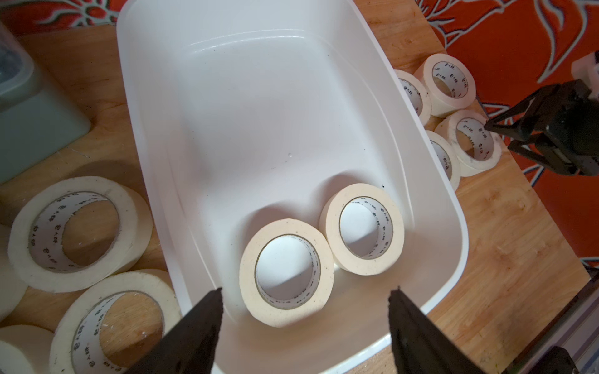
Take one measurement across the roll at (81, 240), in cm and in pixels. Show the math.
Real size ≈ 11.3 cm
Edge pixels: (56, 183), (99, 280)
Size in pixels = sqrt((99 - 56)^2 + (280 - 183)^2) = 106 px
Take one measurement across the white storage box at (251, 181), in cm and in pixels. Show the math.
Real size ≈ 33.5 cm
Edge pixels: (152, 209), (425, 133)
Size in pixels = sqrt((425 - 152)^2 + (209 - 133)^2) = 283 px
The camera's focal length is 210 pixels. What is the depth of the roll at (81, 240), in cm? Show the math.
Distance from the camera = focal length * real size / size in pixels = 210 * 11.3 / 106 = 22.4 cm
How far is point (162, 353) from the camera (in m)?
0.06
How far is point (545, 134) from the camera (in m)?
0.27
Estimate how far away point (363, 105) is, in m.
0.36
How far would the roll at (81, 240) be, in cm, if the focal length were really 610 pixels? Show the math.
Distance from the camera = focal length * real size / size in pixels = 610 * 11.3 / 106 = 65.0 cm
